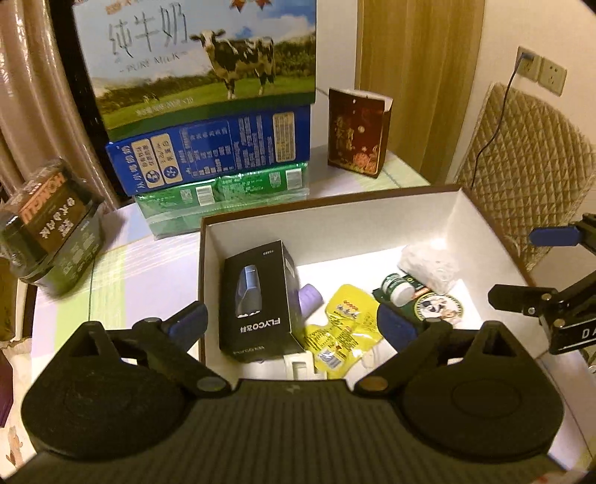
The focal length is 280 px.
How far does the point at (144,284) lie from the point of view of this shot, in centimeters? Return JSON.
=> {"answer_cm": 37.6}
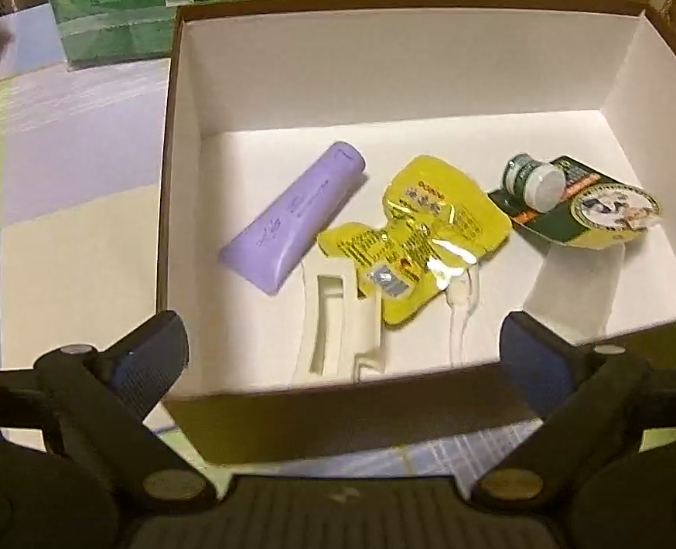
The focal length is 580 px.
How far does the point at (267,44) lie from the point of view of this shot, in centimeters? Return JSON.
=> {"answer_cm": 35.2}
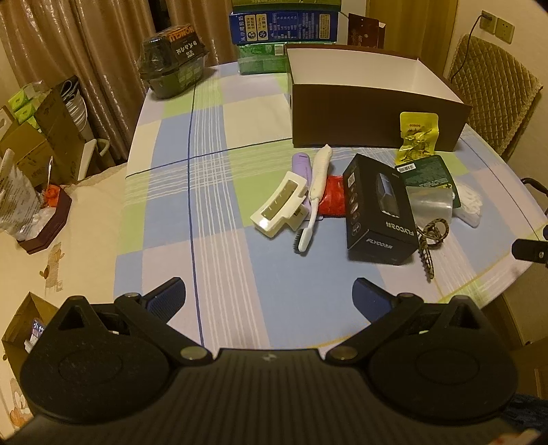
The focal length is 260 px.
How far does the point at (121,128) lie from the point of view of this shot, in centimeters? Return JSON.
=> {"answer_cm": 146.4}
